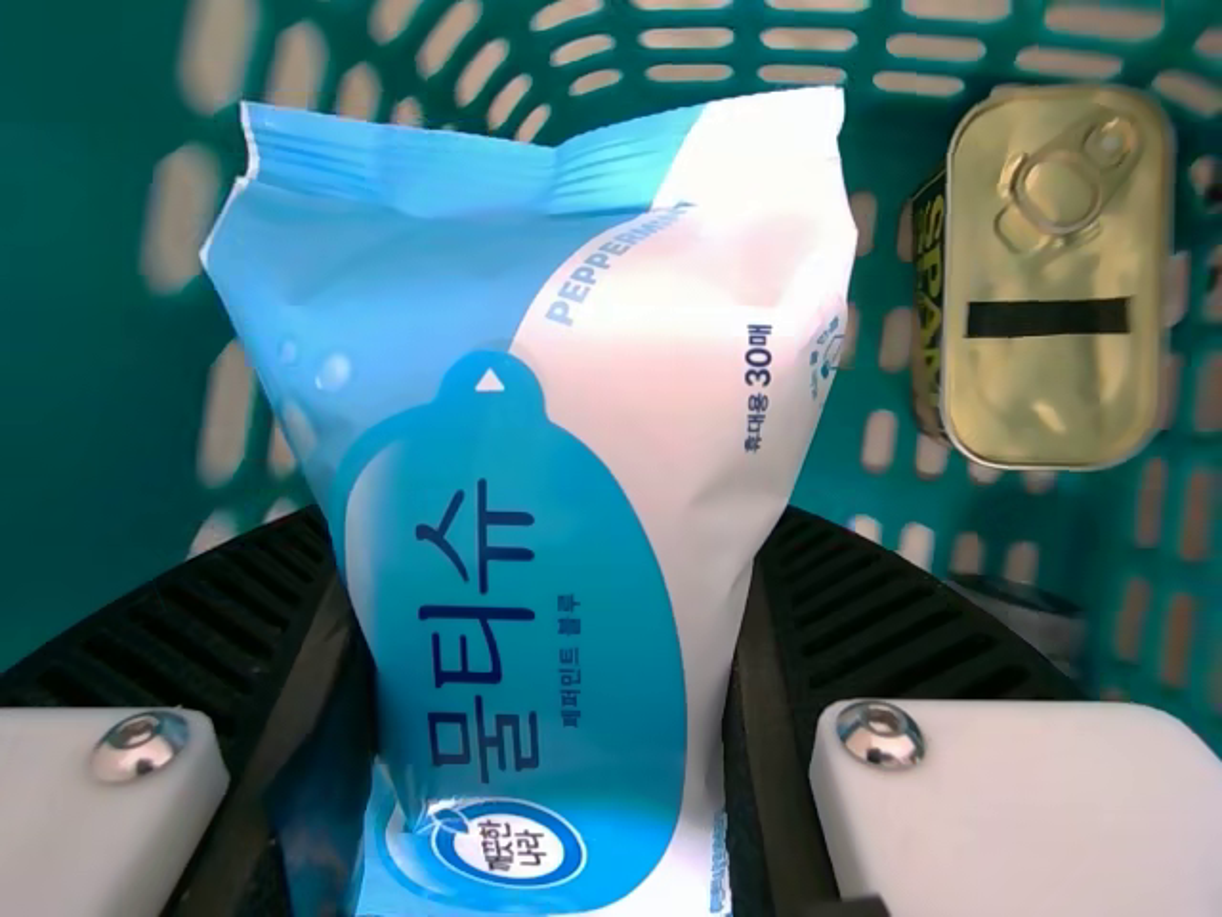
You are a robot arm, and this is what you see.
Operator: How much length does the gold pull-tab tin have in inches?
Robot: 4.0
Operator: Which is more close to camera, the basket or the gold pull-tab tin?
Robot: basket
Operator: What's the depth of the wet wipes pack in this frame in inches?
Robot: 3.2
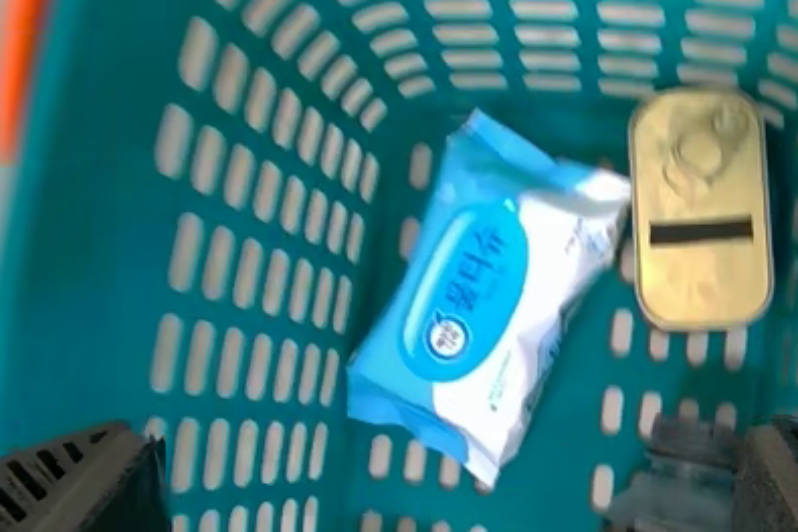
Operator: How much length does the gold tin have in inches?
Robot: 4.0
Operator: What's the depth of the gold tin in this frame in inches?
Robot: 12.8
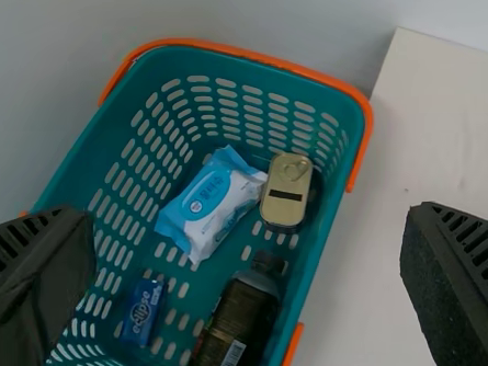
Operator: How much length does the wet wipes pack have in inches?
Robot: 5.6
Operator: What's the depth of the basket in this frame in inches?
Robot: 18.9
